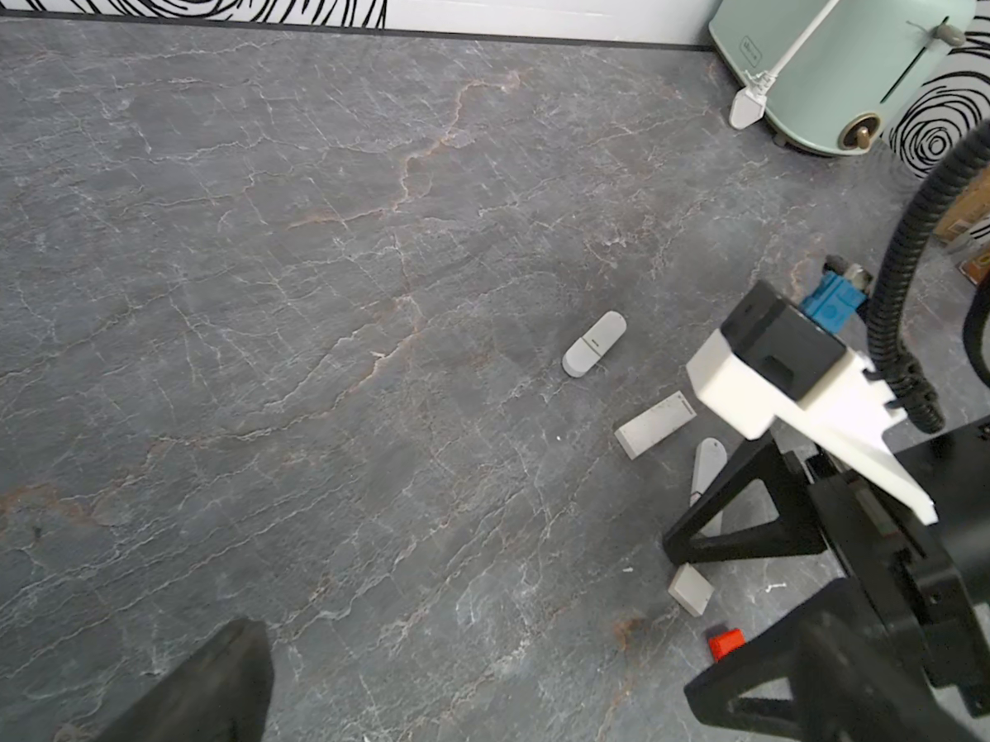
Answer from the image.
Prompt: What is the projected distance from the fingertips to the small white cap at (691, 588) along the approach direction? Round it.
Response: ~0.14m

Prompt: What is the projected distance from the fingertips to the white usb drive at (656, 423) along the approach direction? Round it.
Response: ~0.21m

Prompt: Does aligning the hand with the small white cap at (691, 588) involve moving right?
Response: yes

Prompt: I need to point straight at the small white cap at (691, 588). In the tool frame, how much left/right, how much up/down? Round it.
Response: right: 0.08m and down: 0.15m

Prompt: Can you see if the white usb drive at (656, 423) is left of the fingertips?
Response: no

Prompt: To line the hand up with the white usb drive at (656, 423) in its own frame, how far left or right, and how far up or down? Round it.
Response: right: 0.08m and down: 0.11m

